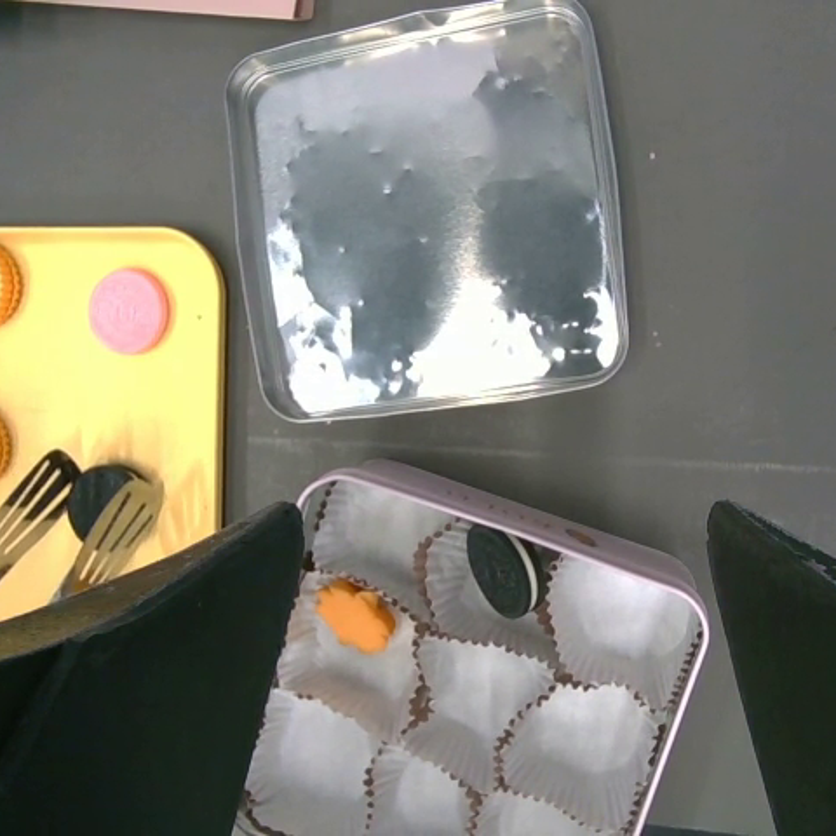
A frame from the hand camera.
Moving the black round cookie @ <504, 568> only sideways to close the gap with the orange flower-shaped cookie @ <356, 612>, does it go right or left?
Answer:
Left
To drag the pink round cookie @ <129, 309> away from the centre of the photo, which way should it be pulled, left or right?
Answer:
Left
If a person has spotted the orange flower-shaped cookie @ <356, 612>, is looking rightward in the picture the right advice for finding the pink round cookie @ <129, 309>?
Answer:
No
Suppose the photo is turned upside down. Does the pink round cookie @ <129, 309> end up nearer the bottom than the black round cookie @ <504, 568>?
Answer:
Yes
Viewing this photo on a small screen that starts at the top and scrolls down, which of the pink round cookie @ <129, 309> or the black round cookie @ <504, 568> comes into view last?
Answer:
The black round cookie
